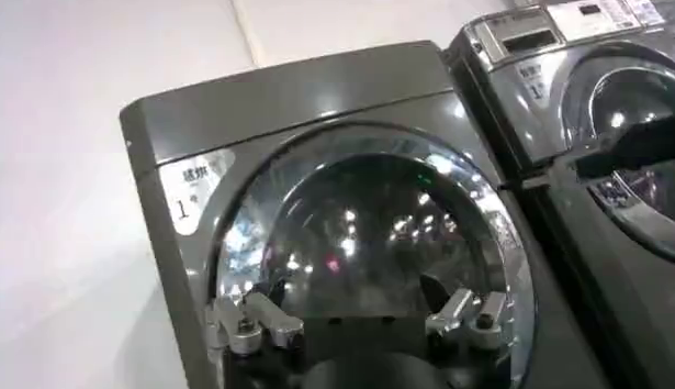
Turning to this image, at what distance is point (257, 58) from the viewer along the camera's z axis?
1.489 m

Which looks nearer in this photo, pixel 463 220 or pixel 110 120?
pixel 463 220

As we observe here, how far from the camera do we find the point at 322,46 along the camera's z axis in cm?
157.1

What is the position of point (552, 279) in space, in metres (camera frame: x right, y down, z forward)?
(0.415, 0.164, 0.694)

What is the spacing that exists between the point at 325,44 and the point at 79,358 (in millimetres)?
1445

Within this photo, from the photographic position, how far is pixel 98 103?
4.352 feet

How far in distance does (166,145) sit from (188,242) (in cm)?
16.4

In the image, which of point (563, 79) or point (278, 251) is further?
point (563, 79)

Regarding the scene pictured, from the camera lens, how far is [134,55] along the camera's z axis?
1411 mm

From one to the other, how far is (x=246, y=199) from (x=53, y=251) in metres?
0.977

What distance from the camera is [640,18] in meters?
0.992

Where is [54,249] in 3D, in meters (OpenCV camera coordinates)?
(-0.910, 0.178, 1.150)

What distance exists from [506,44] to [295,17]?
1045 mm

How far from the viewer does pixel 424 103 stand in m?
0.718

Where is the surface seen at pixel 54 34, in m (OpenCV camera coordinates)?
(-1.081, -0.610, 1.374)

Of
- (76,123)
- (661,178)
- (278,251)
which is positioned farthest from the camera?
(76,123)

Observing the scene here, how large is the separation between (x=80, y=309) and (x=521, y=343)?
122.6cm

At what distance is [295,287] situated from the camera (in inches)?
23.07

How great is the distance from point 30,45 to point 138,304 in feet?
3.470

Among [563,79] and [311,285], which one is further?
[563,79]

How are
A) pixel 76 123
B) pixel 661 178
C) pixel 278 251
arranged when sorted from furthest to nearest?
pixel 76 123, pixel 661 178, pixel 278 251

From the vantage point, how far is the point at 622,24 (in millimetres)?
964

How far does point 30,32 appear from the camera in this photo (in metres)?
1.358
